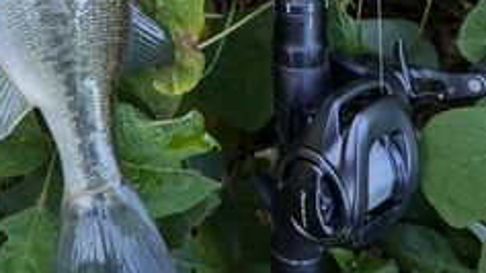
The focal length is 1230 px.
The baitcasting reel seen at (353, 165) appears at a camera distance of 52.1 centimetres.
